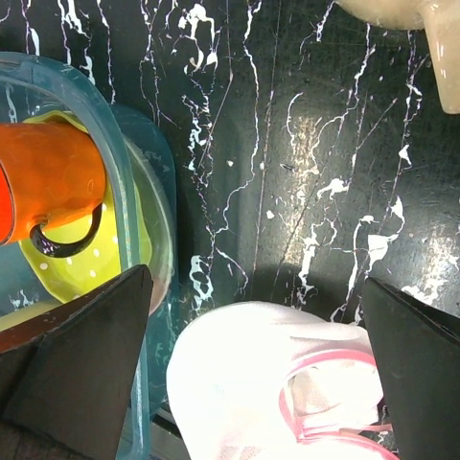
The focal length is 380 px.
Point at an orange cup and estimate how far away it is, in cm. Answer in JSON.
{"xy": [21, 179], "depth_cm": 25.2}
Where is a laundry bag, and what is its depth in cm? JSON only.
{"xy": [270, 382], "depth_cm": 24.9}
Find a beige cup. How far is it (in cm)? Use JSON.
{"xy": [449, 21], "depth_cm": 13.0}
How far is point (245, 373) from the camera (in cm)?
28.5
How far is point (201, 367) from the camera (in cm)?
30.5
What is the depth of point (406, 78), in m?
0.209
